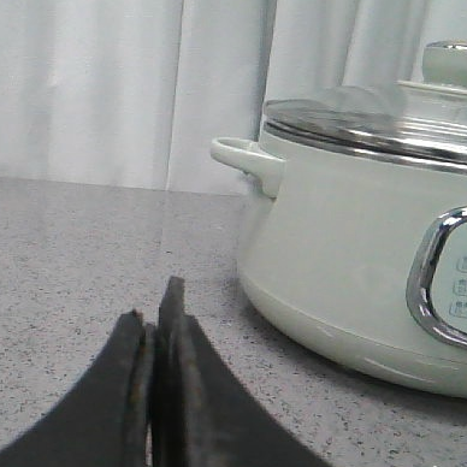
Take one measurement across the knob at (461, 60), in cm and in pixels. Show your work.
Real span ≈ 2.7 cm
Endpoints: (457, 88), (464, 43)
Span in the image = √((464 - 457)² + (88 - 43)²) = 46 px
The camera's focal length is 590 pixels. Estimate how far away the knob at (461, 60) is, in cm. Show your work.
Depth = focal length × real span / span in the image = 590 × 2.7 / 46 = 34.6 cm
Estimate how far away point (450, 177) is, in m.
0.289
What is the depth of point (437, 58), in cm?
37.3
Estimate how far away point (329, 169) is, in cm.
32.4
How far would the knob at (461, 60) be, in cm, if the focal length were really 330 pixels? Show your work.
Depth = focal length × real span / span in the image = 330 × 2.7 / 46 = 19.4 cm
